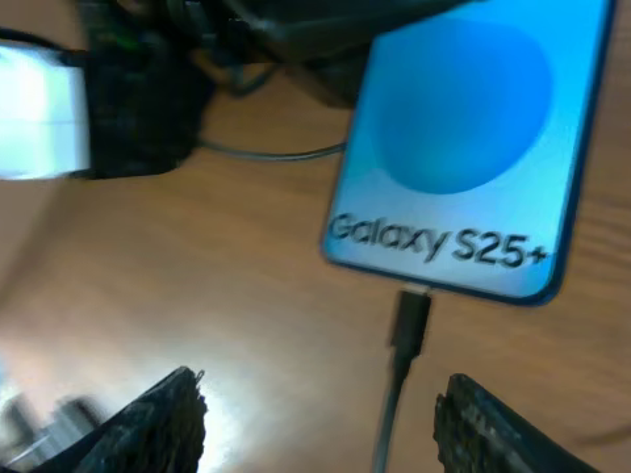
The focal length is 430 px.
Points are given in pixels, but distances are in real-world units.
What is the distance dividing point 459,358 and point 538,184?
0.225 m

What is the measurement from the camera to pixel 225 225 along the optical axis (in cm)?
50.1

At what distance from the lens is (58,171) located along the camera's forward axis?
208mm

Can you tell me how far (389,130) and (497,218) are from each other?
49 millimetres

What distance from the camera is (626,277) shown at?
0.270 m

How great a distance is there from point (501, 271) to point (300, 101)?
1.467 ft

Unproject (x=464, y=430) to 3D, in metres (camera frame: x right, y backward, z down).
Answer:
(0.028, -0.080, 0.037)

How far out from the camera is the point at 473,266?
0.116 meters

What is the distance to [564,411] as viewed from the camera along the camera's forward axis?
0.857ft

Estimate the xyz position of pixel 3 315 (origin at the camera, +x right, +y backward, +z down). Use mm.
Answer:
(-516, -709, 132)

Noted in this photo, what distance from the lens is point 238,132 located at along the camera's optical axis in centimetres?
56.0

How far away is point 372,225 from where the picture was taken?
139 mm

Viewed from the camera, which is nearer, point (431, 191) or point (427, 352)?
point (431, 191)

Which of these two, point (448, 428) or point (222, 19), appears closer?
point (448, 428)

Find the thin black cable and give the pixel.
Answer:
(410,322)

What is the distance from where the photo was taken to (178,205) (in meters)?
0.567

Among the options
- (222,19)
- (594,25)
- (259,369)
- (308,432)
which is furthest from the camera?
(259,369)

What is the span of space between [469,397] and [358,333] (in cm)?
28.3
